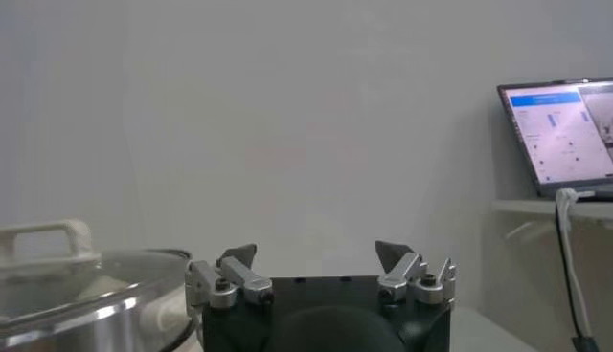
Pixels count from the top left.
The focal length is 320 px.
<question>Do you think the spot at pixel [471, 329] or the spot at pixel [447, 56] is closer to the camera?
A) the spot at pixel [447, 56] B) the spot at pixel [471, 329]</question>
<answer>B)</answer>
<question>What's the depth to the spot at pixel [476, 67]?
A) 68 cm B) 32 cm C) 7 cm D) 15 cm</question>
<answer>A)</answer>
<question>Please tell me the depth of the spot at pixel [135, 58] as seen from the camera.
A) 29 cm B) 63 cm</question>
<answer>B)</answer>
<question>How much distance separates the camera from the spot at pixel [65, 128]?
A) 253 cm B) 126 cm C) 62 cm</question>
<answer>C)</answer>
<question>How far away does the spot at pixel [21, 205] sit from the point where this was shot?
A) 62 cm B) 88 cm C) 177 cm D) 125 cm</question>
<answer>A)</answer>
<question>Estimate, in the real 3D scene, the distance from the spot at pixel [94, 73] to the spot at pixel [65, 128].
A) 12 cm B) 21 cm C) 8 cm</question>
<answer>A)</answer>
